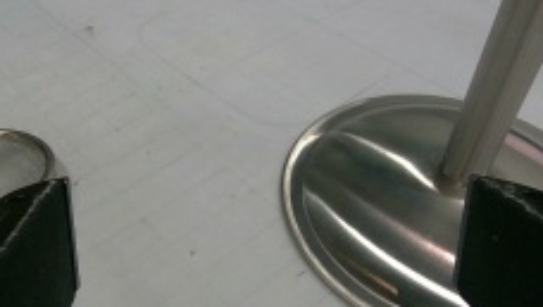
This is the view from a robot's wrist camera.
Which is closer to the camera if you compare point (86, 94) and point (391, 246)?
point (391, 246)
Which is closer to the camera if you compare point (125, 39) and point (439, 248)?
point (439, 248)
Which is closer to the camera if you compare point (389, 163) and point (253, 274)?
point (253, 274)
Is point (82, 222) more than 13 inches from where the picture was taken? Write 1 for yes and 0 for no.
0
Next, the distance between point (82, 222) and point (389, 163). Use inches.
5.5 inches
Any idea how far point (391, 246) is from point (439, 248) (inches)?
0.7 inches
